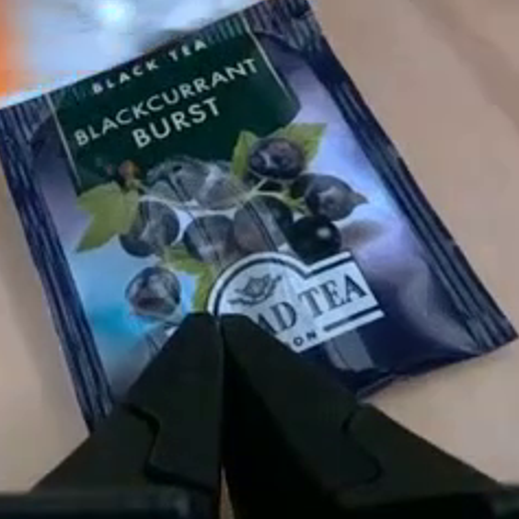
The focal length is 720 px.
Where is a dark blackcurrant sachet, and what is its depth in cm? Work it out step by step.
Pixel: (217, 195)
Opposite edges: (53, 310), (402, 163)
Size in the image = √((402 − 53)² + (310 − 163)²) = 379 px
True size ≈ 5.9 cm
Distance from the camera = focal length × true size / size in the image = 720 × 5.9 / 379 = 11.2 cm
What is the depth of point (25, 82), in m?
0.128
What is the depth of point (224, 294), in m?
0.104
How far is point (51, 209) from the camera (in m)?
0.115
